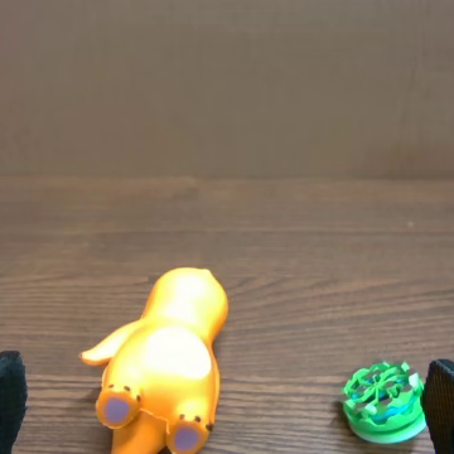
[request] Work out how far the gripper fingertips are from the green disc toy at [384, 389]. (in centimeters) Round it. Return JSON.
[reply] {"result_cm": 19}
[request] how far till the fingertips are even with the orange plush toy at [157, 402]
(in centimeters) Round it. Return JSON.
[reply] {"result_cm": 8}
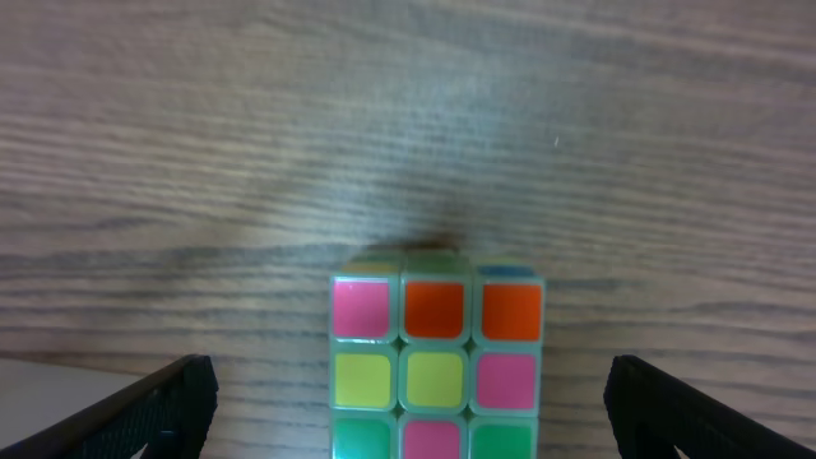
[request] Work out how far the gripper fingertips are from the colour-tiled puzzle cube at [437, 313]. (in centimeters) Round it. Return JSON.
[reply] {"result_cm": 2}
